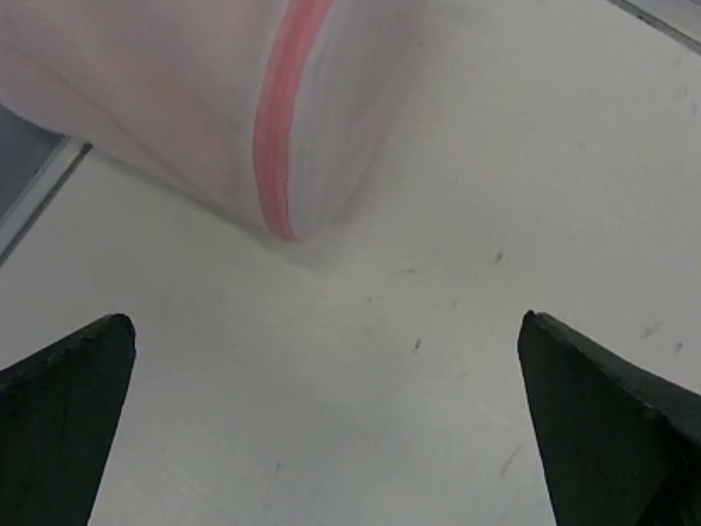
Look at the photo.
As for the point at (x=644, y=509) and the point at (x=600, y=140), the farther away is the point at (x=600, y=140).
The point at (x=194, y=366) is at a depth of 34.3 centimeters.
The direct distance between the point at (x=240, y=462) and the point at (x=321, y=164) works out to 16.0 centimeters.
